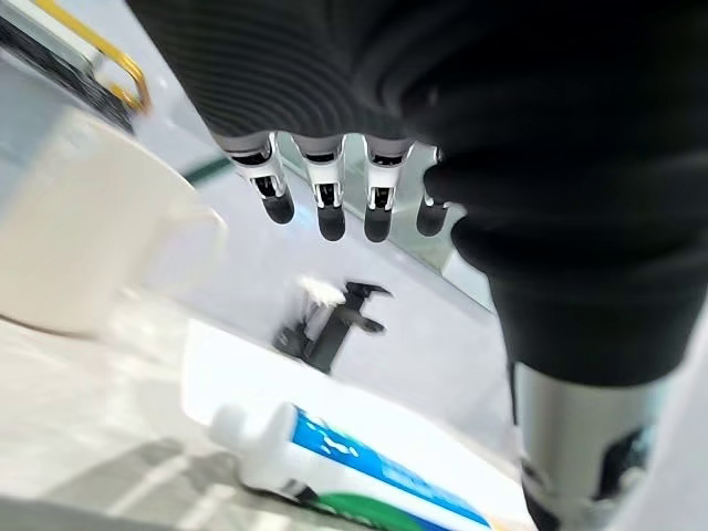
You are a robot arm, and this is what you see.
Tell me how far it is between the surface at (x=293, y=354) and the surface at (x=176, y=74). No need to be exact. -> 548 millimeters
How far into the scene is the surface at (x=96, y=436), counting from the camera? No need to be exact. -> 151 millimeters
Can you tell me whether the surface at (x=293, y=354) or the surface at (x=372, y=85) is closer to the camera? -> the surface at (x=372, y=85)
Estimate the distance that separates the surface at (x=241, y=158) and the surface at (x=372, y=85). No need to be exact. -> 64 millimeters
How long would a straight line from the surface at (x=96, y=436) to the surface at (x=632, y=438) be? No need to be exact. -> 193 millimeters
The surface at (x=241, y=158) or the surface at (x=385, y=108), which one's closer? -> the surface at (x=385, y=108)
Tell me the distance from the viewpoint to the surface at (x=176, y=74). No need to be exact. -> 68 millimeters
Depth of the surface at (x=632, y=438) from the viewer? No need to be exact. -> 73 millimeters
